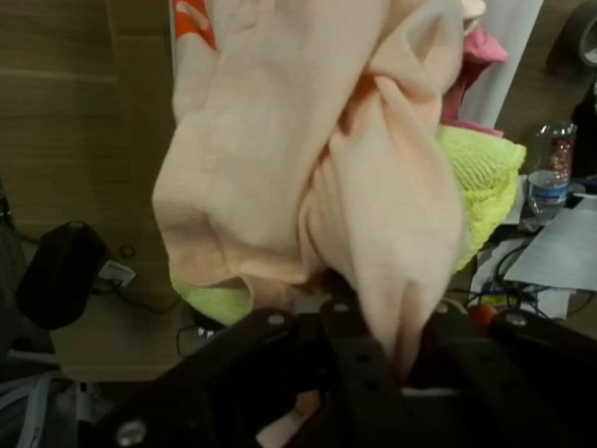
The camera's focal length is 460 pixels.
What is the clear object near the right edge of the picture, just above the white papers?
A plastic bottle
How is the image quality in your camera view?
The image is dim and somewhat soft, with little fine detail.
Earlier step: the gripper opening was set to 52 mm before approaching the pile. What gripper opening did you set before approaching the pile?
The gripper opening was set to 52 mm.
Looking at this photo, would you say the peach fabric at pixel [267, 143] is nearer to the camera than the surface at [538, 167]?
Yes.
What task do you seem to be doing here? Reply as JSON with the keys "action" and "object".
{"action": "picking up", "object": "peach cloth"}
